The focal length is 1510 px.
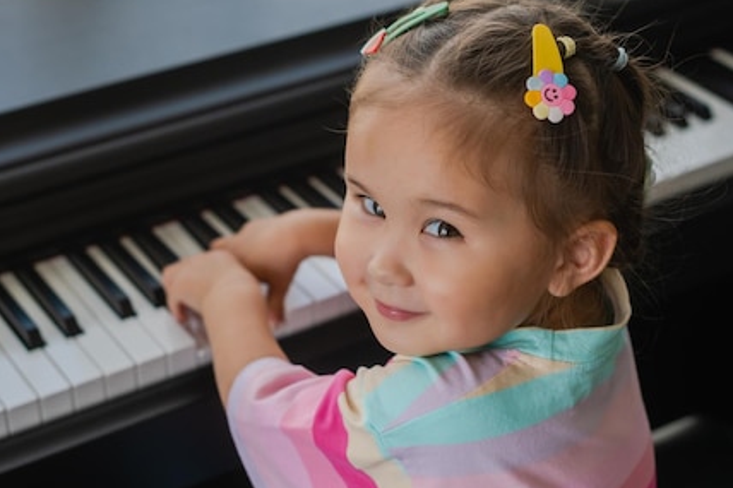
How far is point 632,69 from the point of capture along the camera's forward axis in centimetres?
112

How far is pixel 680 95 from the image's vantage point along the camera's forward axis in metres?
1.87

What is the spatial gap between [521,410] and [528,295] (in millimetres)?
83

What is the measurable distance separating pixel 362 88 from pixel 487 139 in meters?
0.12

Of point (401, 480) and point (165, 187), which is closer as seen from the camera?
point (401, 480)

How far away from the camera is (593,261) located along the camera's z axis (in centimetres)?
110

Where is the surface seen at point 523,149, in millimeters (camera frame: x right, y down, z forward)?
(107, -64, 1040)

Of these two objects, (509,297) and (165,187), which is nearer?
(509,297)

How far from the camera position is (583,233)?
1091 mm

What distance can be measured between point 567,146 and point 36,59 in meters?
0.75

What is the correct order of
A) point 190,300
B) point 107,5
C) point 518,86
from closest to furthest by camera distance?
point 518,86 < point 190,300 < point 107,5

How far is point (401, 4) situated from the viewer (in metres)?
1.74

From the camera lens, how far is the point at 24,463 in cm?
135

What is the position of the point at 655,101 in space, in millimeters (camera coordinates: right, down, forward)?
(217, -107, 1150)

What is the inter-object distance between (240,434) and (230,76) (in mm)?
513

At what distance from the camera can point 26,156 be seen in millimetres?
1490

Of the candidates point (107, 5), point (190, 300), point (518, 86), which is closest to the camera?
point (518, 86)

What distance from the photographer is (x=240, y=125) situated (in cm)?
161

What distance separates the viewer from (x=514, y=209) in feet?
3.46

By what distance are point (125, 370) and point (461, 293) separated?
0.43 metres

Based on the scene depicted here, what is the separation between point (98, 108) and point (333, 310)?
32cm

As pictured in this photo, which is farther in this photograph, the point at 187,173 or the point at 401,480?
the point at 187,173

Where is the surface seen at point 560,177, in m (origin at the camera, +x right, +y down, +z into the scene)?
(0.13, -0.05, 1.05)
